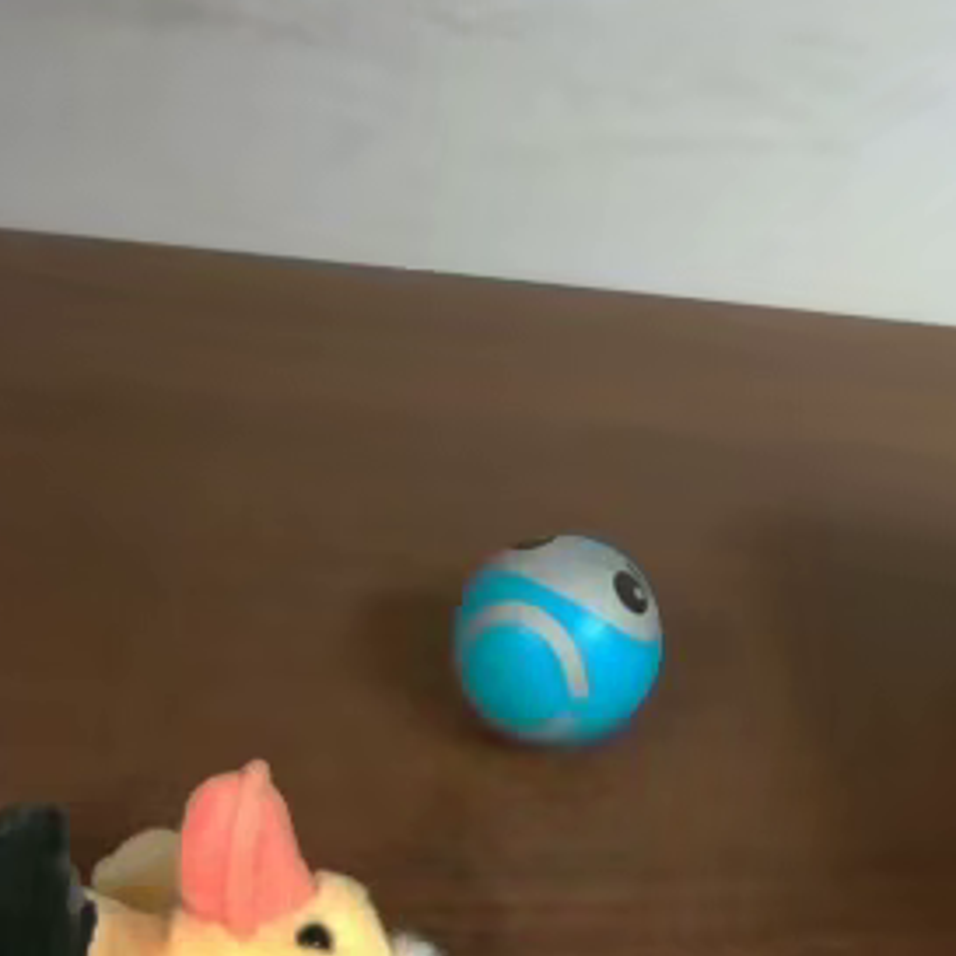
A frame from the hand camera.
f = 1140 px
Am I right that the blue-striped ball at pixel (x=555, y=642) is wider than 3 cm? Yes
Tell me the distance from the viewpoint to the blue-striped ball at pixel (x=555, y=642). 297 mm
